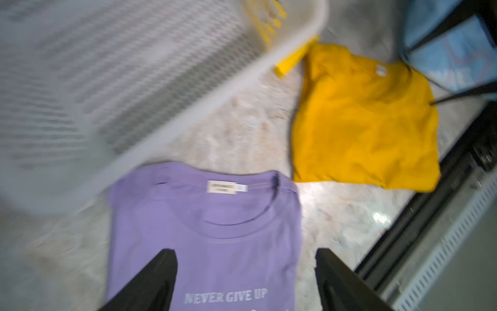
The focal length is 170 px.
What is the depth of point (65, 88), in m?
0.234
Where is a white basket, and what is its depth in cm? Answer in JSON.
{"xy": [114, 72], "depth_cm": 24.6}
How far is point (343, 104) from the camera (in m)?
0.306
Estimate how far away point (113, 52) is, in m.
0.247
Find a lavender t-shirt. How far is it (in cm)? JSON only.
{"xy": [232, 235], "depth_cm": 26.7}
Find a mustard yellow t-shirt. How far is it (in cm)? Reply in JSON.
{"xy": [365, 133], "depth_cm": 30.9}
